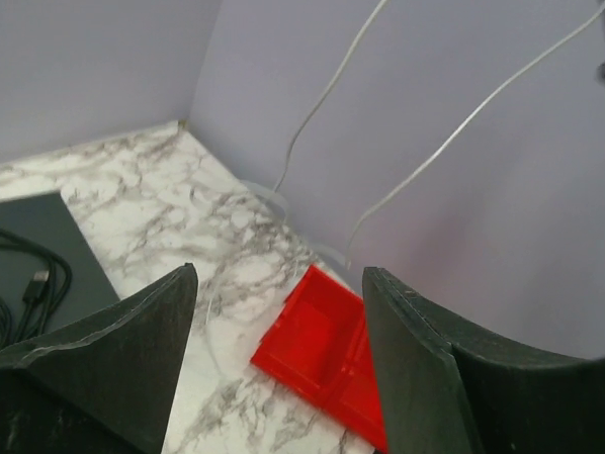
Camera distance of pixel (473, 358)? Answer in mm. The z-distance from the camera to pixel (473, 358) is 64mm.
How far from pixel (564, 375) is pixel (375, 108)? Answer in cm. In the real scene, pixel (375, 108) and pixel (564, 375) are separated by 66.1cm, point to point.
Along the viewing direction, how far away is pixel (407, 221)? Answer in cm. The depth of pixel (407, 221) is 70.9cm.
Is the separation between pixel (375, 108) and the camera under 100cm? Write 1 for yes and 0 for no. 1
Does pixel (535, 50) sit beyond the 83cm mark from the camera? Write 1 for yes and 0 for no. 0
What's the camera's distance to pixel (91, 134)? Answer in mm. Measured from the camera, pixel (91, 134) is 730mm away.
